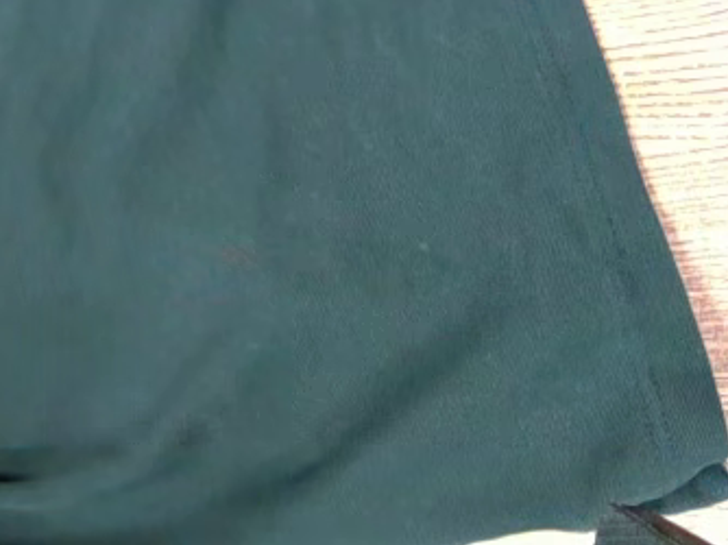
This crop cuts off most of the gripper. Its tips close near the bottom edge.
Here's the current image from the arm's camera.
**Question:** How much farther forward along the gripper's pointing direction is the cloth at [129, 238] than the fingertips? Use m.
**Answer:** Around 0.188 m.

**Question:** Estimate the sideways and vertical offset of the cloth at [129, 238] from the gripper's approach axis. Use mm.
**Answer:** Left by 63 mm, then down by 31 mm.

